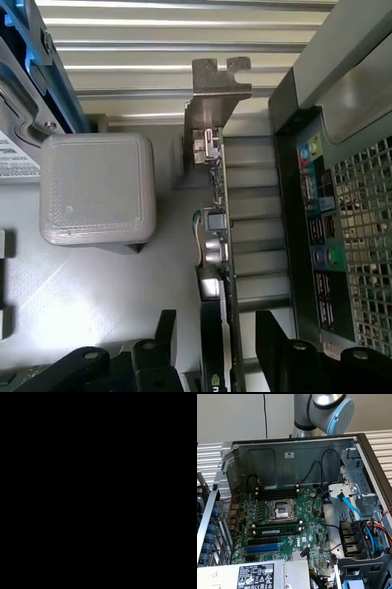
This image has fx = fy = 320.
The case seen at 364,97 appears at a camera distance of 6.1 in.
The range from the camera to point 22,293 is 7.7 in.
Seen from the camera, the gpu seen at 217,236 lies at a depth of 5.6 in.
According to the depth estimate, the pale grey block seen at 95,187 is 3.1 in from the camera.
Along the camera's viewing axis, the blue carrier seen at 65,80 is 5.0 in out.
